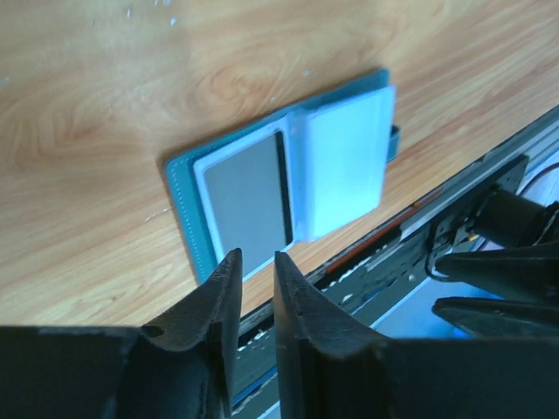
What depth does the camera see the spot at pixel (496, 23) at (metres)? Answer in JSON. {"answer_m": 0.313}
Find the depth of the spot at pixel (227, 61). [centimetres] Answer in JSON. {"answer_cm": 17.7}
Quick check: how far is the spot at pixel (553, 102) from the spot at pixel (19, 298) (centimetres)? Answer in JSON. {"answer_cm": 59.0}
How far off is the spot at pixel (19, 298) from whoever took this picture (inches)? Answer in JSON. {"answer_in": 6.4}
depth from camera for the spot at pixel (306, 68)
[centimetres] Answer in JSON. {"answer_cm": 20.9}
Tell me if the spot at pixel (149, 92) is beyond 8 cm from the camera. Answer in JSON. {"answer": true}
